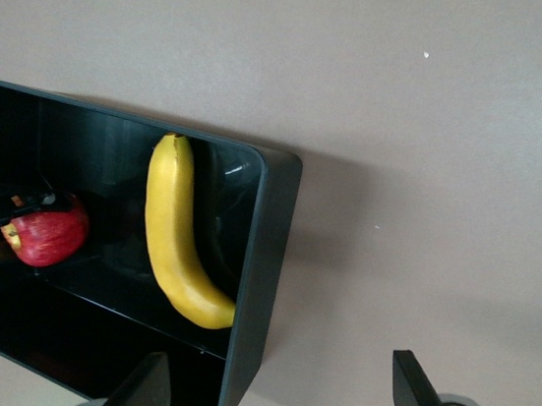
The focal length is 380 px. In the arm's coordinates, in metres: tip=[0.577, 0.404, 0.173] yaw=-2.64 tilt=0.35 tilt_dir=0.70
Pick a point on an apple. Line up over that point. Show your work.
Apple: at (42, 238)
Spot straight below the gripper: (360, 253)
Gap right in the image ≈ -0.295 m
Gap up in the image ≈ 0.008 m
Image right, in the arm's axes = (cos(yaw), sin(yaw)) = (cos(-2.64), sin(-2.64)) = (-0.877, -0.481)
Image up, in the arm's axes = (-sin(yaw), cos(yaw)) = (0.481, -0.877)
Move = gap right × image right + gap up × image up = -0.295 × (-0.877, -0.481) + 0.008 × (0.481, -0.877) = (0.263, 0.135) m
Goal = tip + move = (0.577, 0.404) + (0.263, 0.135) = (0.840, 0.539) m
Distance to move = √(0.263² + 0.135²) = 0.296 m
Lined up already (within 0.02 m)? 0.296 ≥ 0.02, so no
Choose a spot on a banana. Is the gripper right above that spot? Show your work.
Banana: at (196, 297)
Spot straight below the gripper: (360, 253)
Gap right in the image ≈ -0.140 m
Gap up in the image ≈ -0.042 m
Image right, in the arm's axes = (cos(yaw), sin(yaw)) = (cos(-2.64), sin(-2.64)) = (-0.877, -0.481)
Image up, in the arm's axes = (-sin(yaw), cos(yaw)) = (0.481, -0.877)
Move = gap right × image right + gap up × image up = -0.140 × (-0.877, -0.481) + (-0.042) × (0.481, -0.877) = (0.103, 0.104) m
Goal = tip + move = (0.577, 0.404) + (0.103, 0.104) = (0.680, 0.508) m
Distance to move = √(0.103² + 0.104²) = 0.146 m
Lined up (within 0.02 m)? 0.146 ≥ 0.02, so no
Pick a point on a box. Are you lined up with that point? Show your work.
Box: at (78, 320)
Spot straight below the gripper: (360, 253)
Gap right in the image ≈ -0.292 m
Gap up in the image ≈ -0.087 m
Image right, in the arm's axes = (cos(yaw), sin(yaw)) = (cos(-2.64), sin(-2.64)) = (-0.877, -0.481)
Image up, in the arm's axes = (-sin(yaw), cos(yaw)) = (0.481, -0.877)
Move = gap right × image right + gap up × image up = -0.292 × (-0.877, -0.481) + (-0.087) × (0.481, -0.877) = (0.214, 0.217) m
Goal = tip + move = (0.577, 0.404) + (0.214, 0.217) = (0.791, 0.621) m
Distance to move = √(0.214² + 0.217²) = 0.305 m
Lined up (within 0.02 m)? 0.305 ≥ 0.02, so no
